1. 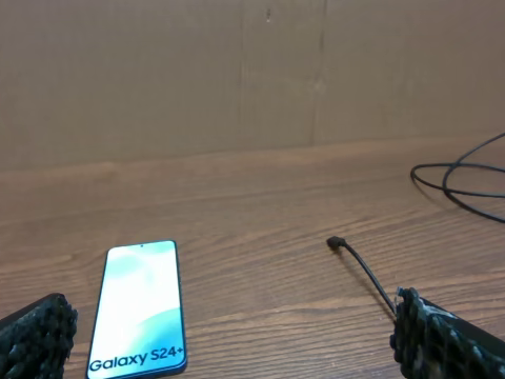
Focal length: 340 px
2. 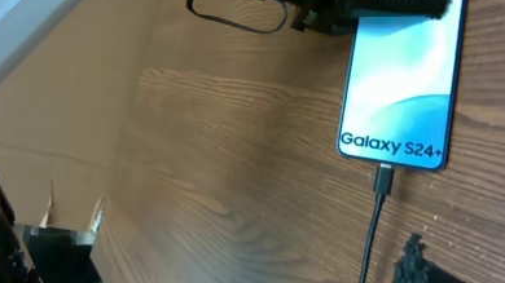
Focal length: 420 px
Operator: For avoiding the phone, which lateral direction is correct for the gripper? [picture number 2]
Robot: left
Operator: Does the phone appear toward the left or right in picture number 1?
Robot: left
